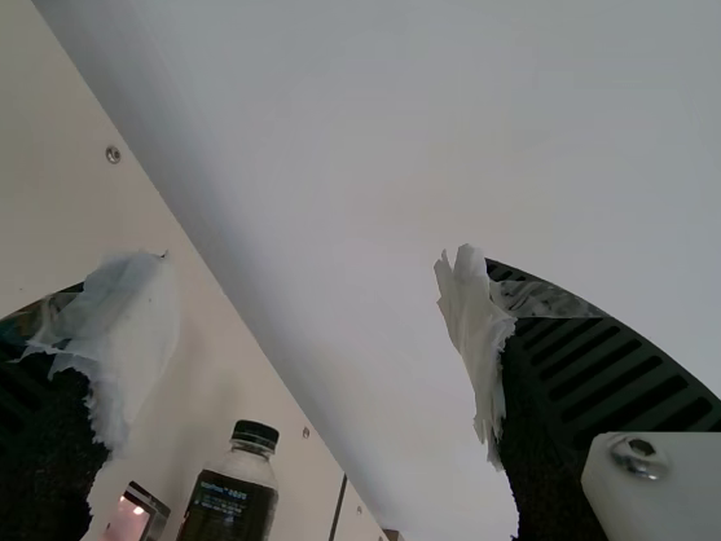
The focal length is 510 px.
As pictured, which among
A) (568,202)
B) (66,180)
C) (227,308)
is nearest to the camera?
(66,180)

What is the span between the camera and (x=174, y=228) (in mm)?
464

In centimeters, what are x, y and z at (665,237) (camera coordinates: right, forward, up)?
(26.6, 44.3, 2.9)

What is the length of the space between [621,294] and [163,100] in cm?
46.6

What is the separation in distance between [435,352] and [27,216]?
0.44 meters

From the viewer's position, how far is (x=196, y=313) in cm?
48.8

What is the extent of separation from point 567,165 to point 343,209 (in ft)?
0.66

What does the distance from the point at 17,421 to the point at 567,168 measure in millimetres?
421

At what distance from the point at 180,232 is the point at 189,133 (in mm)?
92

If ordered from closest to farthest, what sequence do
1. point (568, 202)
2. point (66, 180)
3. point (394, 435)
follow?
point (66, 180)
point (568, 202)
point (394, 435)

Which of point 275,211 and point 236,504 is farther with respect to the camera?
point 275,211

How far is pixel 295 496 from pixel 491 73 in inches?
21.57

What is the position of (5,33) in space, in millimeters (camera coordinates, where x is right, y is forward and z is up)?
(-235, 322, 157)

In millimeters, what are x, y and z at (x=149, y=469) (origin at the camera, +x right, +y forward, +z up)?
(-180, 424, -169)

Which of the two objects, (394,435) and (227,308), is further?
(394,435)

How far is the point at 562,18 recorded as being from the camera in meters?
0.34

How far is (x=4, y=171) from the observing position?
0.32m

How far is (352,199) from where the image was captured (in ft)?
1.57

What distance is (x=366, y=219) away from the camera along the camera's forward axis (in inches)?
19.37

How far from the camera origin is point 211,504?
1.282 feet

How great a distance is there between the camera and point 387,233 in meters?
0.50

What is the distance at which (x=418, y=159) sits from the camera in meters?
0.44

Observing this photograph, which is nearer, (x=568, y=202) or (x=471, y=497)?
(x=568, y=202)
